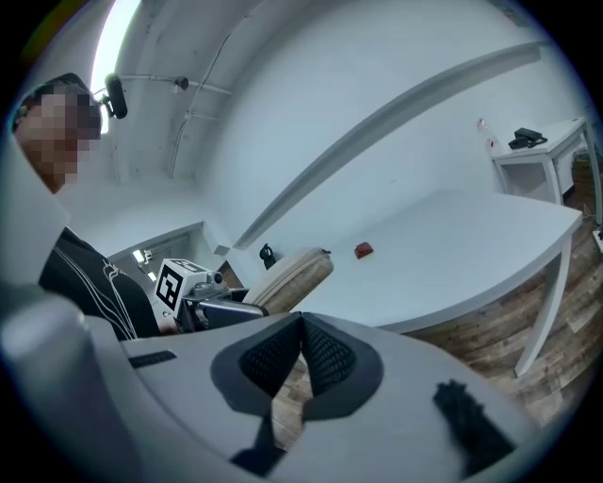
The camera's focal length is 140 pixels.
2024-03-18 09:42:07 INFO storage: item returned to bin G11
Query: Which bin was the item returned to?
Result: Bin G11
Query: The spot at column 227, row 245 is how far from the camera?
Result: 2.09 m.
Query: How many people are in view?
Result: There is one person in view.
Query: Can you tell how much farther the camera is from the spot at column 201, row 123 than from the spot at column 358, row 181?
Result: 0.27 m.
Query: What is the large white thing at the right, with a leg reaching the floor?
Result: It is a white table.
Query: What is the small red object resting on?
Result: The small red object is on the white table.
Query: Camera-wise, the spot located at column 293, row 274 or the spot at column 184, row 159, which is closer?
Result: The spot located at column 293, row 274.
